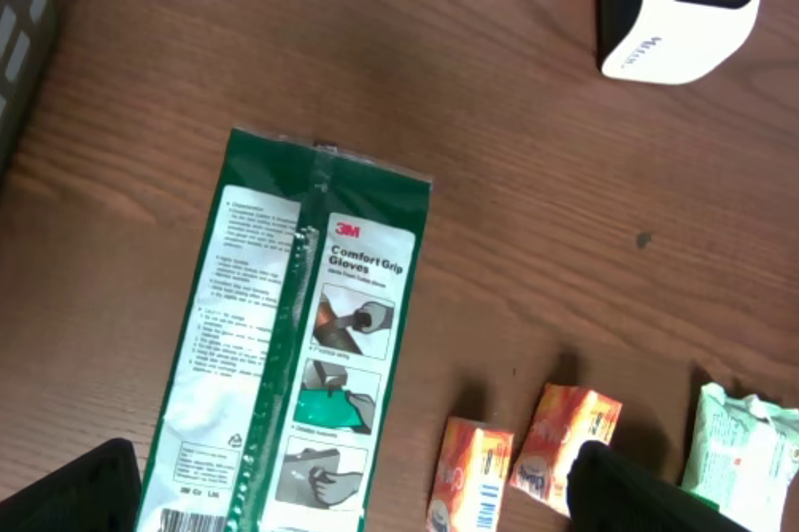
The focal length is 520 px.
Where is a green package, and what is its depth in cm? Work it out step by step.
Location: (750, 434)
Edges: (692, 448), (793, 477)
Span in pixels = sqrt((793 - 692)^2 + (477 - 448)^2) = 105 px
True span: about 7.2 cm
Distance = focal length * true span / span in pixels = 520 * 7.2 / 105 = 35.7 cm
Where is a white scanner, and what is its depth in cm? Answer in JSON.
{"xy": [669, 38], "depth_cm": 35.3}
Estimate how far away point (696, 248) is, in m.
0.395
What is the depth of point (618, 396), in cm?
37.1
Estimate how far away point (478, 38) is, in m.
0.379
